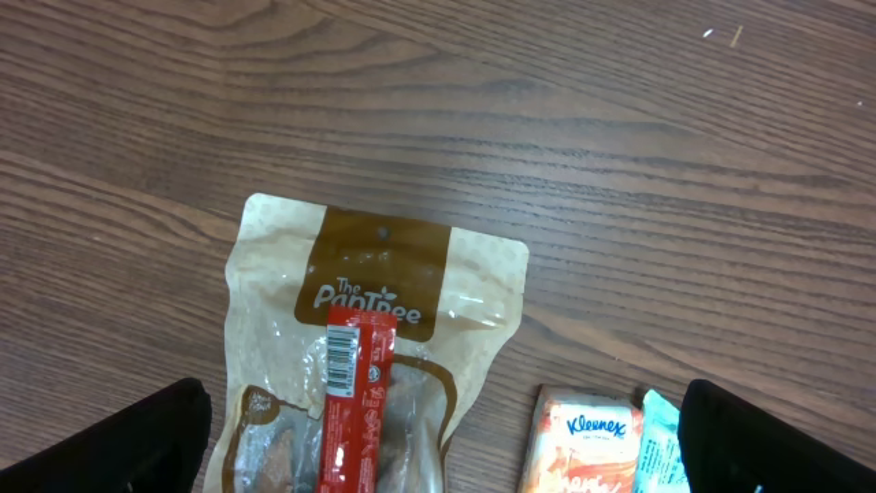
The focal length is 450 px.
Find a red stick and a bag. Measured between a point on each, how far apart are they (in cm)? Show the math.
Red stick: pixel (353, 410), depth: about 21.0 cm
Bag: pixel (377, 274), depth: about 22.9 cm
Difference across the image: about 6.4 cm
Depth difference = 22.9 - 21.0 = 1.9 cm
Straight-line distance = sqrt(difference across the image^2 + depth difference^2) = sqrt(6.4^2 + 1.9^2) = 6.7 cm
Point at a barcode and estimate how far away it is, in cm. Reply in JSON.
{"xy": [340, 359], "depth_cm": 21.2}
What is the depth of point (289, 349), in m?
0.220
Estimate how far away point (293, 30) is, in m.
0.243
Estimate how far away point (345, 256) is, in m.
0.231
